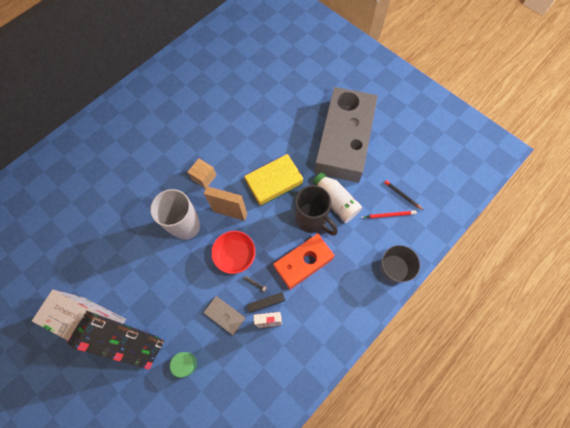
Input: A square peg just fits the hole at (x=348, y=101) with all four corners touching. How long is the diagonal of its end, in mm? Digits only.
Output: 51
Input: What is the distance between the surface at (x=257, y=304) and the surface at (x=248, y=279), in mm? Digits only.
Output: 56
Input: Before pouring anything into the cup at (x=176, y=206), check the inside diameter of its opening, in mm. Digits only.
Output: 69
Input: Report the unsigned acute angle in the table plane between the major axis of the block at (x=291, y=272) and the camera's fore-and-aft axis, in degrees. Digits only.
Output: 57
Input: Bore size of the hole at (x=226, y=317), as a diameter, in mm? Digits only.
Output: 14
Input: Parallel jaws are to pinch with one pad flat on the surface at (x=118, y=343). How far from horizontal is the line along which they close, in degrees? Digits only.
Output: 34
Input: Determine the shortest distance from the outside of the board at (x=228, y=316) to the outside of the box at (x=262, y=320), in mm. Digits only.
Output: 25
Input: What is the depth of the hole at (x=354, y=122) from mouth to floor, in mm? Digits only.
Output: 5
